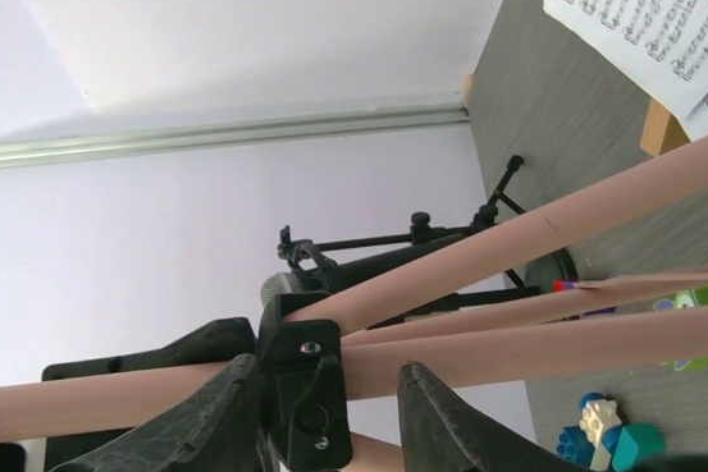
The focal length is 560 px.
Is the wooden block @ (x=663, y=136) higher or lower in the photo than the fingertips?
higher
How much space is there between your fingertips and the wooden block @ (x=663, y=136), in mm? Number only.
360
